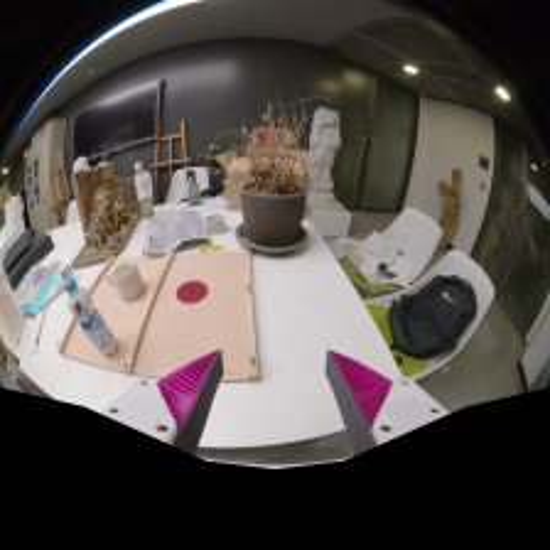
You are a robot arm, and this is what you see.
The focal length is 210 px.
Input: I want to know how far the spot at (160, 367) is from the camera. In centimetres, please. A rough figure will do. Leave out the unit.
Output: 37
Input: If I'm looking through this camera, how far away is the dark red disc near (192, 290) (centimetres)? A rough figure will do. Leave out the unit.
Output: 56
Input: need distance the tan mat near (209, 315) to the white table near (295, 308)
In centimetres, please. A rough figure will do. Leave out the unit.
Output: 22
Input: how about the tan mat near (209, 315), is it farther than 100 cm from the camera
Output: no
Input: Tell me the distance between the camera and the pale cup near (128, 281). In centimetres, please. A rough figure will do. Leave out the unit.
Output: 48
